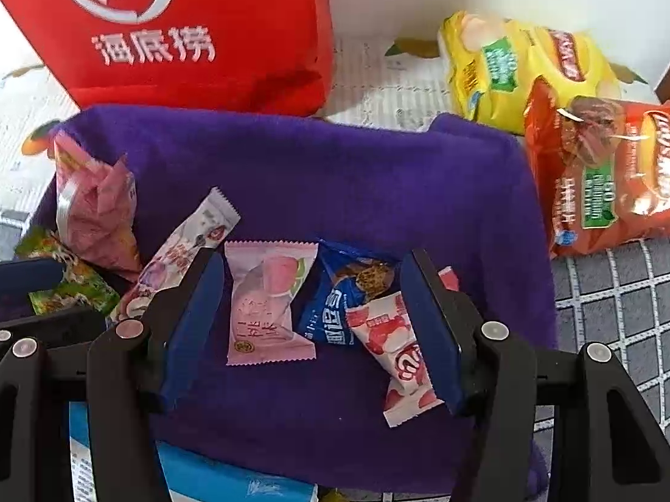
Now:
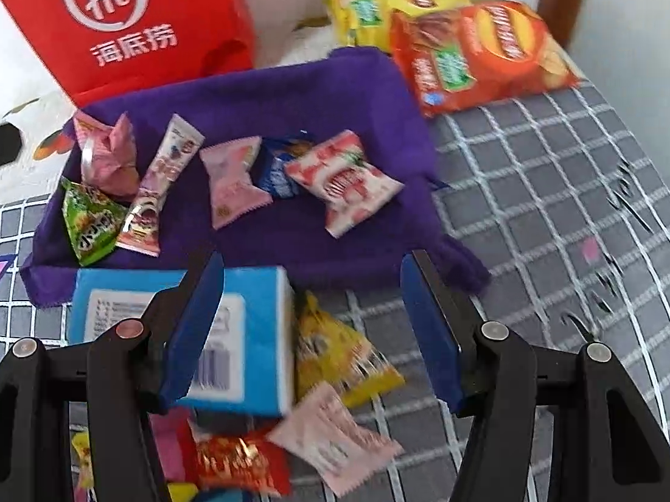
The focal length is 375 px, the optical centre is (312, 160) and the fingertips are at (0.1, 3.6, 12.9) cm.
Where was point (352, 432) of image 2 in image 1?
out of view
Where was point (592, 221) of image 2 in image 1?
[664, 415]
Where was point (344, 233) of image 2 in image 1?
[403, 421]
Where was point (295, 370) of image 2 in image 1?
out of view
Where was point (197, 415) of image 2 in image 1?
out of view
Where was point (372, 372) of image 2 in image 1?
out of view
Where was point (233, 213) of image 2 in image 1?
[258, 354]
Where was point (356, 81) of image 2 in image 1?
[471, 180]
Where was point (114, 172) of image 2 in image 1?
[100, 239]
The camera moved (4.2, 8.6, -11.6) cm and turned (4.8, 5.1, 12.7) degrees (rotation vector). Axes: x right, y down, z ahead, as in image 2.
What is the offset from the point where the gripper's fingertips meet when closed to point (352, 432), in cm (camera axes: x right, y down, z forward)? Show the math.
In image 1: out of view, so can't triangulate
Depth ≈ 17.8 cm
Right of the camera ≈ 2.4 cm
Down from the camera ≈ 16.1 cm
From the fingertips = (right, down, depth) − fingertips = (2.4, 16.1, 17.8) − (0.1, 3.6, 12.9) = (2.3, 12.5, 4.9) cm
Between the fingers? no
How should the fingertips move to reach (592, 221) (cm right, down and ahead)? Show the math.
In image 1: (664, 415)
Lens distortion: too large to triangulate
Depth ≈ 25.1 cm
Right of the camera ≈ 23.9 cm
Down from the camera ≈ 5.1 cm
From the fingertips = (right, down, depth) − fingertips = (23.9, 5.1, 25.1) − (0.1, 3.6, 12.9) = (23.8, 1.5, 12.2) cm
Between the fingers? no
